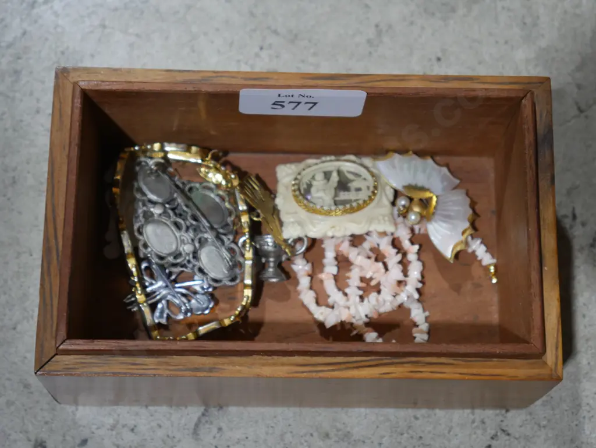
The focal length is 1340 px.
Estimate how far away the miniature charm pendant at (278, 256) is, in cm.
48.6
